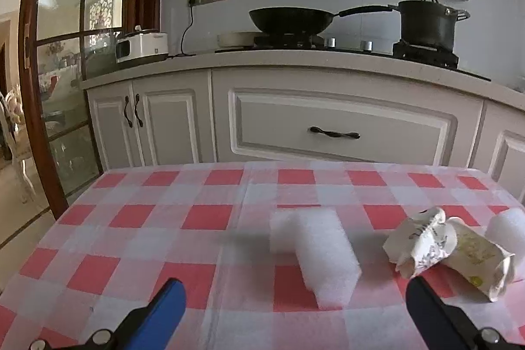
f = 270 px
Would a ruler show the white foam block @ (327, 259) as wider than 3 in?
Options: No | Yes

No

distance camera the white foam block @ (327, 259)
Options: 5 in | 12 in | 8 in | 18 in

8 in

